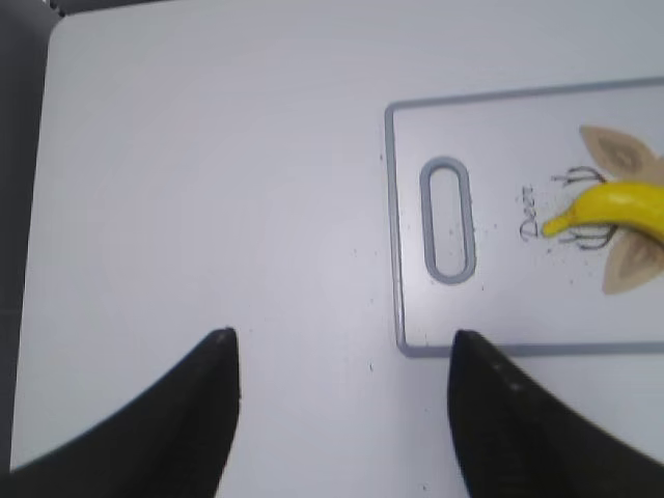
In the depth comparison of pixel (x=436, y=477) and pixel (x=51, y=257), the closer one is pixel (x=436, y=477).
The range from the camera to pixel (x=479, y=202) is 0.424 m.
The z-distance from the camera to pixel (x=307, y=23) is 0.491 m.
